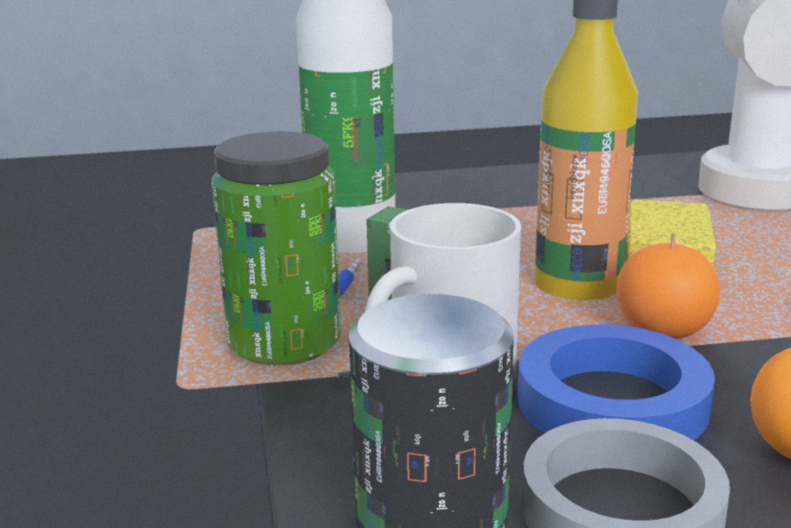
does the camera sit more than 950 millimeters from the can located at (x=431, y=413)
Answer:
No.
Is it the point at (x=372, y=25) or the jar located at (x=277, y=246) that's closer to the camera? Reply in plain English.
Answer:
Of the point at (x=372, y=25) and the jar located at (x=277, y=246), nearest the camera position is the jar located at (x=277, y=246).
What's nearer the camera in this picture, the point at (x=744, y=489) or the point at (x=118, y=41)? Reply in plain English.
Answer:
In this photo, of the point at (x=744, y=489) and the point at (x=118, y=41), the one closer to the camera is the point at (x=744, y=489).
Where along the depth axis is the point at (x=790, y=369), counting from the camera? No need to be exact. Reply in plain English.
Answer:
The z-distance from the camera to the point at (x=790, y=369) is 506 millimeters.
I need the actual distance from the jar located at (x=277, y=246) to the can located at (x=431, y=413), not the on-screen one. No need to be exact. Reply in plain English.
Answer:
The estimated distance from the can located at (x=431, y=413) to the jar located at (x=277, y=246) is 214 millimeters.
